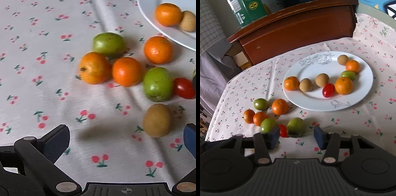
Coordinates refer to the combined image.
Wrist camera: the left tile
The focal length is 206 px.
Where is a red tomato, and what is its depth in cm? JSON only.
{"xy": [183, 88], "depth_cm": 19.3}
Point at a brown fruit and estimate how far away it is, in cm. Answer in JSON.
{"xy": [157, 120], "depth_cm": 16.3}
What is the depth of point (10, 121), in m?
0.170
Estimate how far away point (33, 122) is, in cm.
17.2
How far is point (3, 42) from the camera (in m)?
0.232
